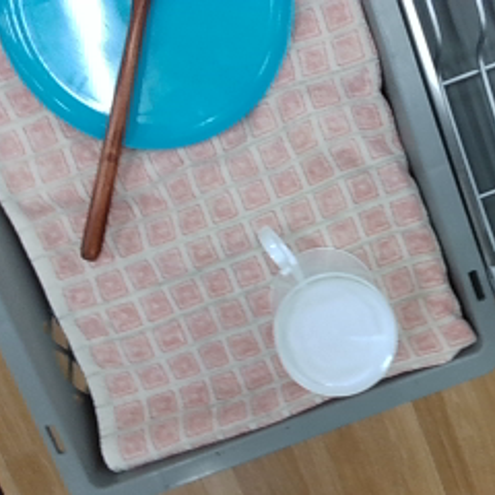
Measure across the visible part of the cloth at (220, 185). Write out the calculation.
Physical size ≈ 24.9 cm
Endpoints: (28, 252), (394, 126)
Size in the image = √((394 − 28)² + (252 − 126)²) = 387 px
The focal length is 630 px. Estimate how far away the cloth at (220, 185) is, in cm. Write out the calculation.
Distance from the camera = focal length × physical size / size in the image = 630 × 24.9 / 387 = 40.5 cm
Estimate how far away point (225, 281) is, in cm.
40.8
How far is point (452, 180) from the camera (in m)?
0.381
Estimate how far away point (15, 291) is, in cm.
40.1
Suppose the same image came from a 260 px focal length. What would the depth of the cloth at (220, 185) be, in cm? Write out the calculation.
Distance from the camera = focal length × physical size / size in the image = 260 × 24.9 / 387 = 16.7 cm
